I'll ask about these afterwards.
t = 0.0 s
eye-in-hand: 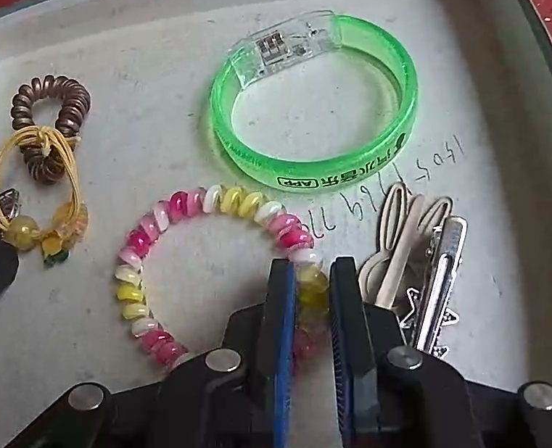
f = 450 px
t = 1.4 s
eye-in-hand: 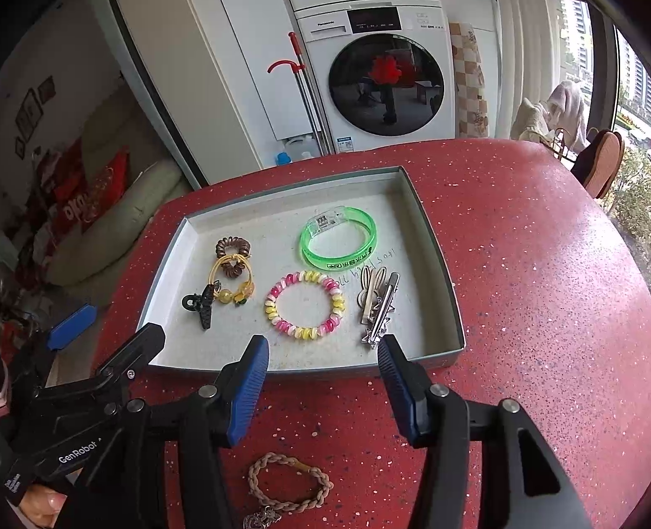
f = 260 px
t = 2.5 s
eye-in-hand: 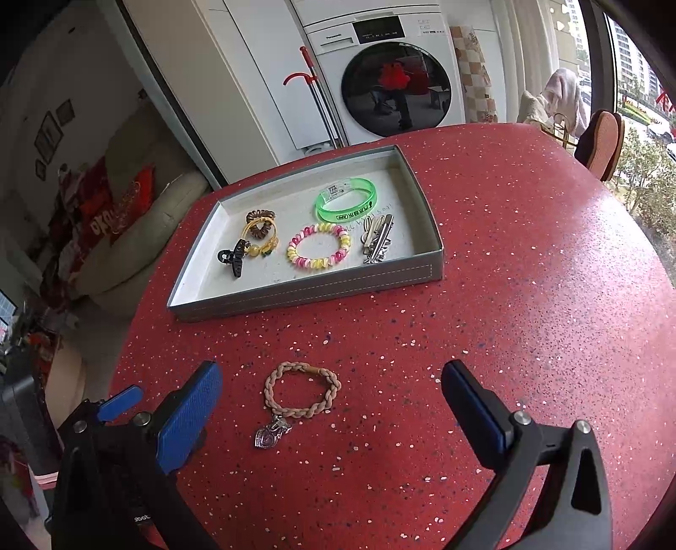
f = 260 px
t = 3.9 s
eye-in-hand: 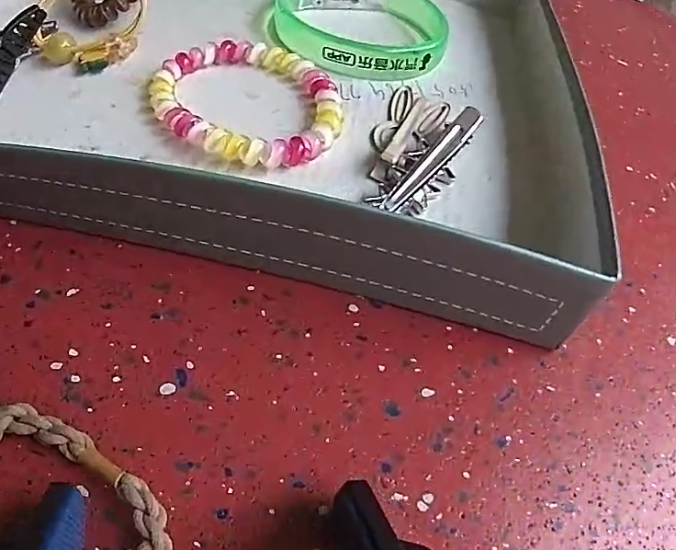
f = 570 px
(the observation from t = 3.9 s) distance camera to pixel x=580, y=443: 147 millimeters
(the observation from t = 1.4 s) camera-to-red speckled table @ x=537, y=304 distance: 168 millimeters
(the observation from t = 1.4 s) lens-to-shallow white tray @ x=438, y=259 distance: 188 millimeters
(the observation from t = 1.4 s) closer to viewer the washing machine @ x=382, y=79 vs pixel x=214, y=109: Pixel x=214, y=109
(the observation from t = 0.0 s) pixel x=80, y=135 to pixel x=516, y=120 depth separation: 43 millimeters
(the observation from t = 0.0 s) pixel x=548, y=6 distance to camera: 166 millimeters
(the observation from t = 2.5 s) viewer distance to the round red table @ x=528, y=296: 170 millimeters
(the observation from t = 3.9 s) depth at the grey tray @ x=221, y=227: 145 millimeters
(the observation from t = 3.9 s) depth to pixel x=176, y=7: 238 millimeters
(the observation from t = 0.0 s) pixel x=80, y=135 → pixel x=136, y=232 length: 66 millimeters
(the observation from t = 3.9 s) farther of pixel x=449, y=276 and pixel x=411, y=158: Pixel x=411, y=158
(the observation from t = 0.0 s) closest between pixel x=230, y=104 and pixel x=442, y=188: Pixel x=442, y=188
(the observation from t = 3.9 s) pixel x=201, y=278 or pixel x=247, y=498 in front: Pixel x=247, y=498
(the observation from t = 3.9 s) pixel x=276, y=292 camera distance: 158 millimeters
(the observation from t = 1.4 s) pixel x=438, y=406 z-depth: 65 millimeters
